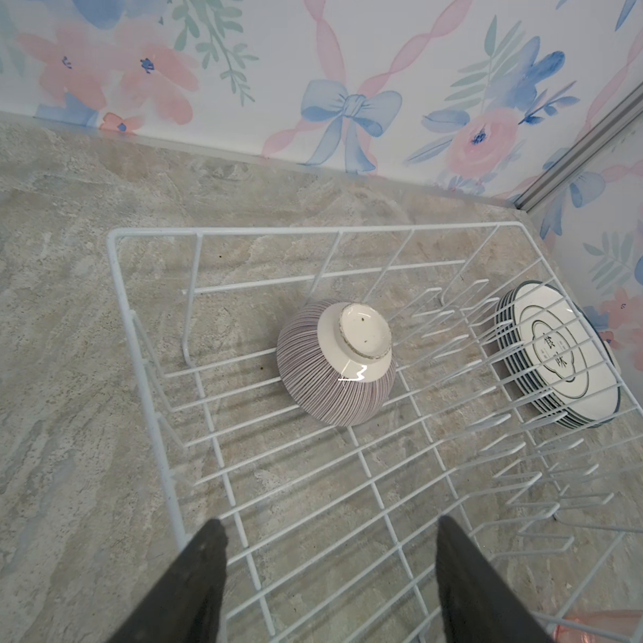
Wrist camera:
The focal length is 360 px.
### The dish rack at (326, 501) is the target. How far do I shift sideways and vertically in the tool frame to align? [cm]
0.1 left / 16.7 down

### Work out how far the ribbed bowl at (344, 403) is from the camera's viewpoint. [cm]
28.5

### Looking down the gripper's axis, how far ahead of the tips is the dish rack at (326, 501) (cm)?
14.8

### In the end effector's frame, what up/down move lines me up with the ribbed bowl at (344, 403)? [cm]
8.8 down

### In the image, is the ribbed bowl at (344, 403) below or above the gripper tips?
above

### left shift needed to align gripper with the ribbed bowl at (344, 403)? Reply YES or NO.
NO

